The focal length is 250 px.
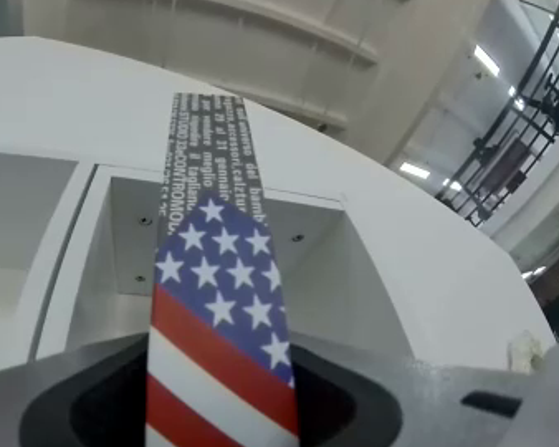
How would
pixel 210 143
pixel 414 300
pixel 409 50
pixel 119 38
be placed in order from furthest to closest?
pixel 409 50 > pixel 119 38 > pixel 414 300 > pixel 210 143

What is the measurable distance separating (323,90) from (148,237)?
5845 millimetres

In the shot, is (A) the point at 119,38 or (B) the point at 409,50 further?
(B) the point at 409,50

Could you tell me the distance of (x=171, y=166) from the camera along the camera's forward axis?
11.1cm

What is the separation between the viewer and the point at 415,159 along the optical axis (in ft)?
18.865

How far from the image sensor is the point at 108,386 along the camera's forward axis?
0.058 m

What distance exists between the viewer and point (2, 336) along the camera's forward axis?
196mm

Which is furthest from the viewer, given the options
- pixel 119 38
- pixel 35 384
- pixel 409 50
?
pixel 409 50

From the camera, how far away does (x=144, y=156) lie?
58.2cm

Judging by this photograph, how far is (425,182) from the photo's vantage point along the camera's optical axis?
236.48 inches

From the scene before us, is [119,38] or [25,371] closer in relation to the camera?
[25,371]

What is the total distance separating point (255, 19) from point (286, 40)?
2.414 ft

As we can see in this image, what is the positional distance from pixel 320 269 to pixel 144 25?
4.928 m

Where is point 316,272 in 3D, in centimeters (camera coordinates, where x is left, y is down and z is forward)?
(-5.0, 6.4, 33.4)

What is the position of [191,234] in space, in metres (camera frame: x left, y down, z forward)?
(0.037, 0.005, 0.100)

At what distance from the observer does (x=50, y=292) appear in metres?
0.109

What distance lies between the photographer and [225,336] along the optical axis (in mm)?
85

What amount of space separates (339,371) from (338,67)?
594.4 centimetres

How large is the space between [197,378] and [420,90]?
18.455 feet

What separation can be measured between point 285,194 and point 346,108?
6233mm

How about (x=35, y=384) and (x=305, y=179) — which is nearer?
(x=35, y=384)

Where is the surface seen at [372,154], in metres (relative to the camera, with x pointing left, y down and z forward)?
(-2.094, -1.479, 5.505)

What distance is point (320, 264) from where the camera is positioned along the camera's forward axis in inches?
12.95
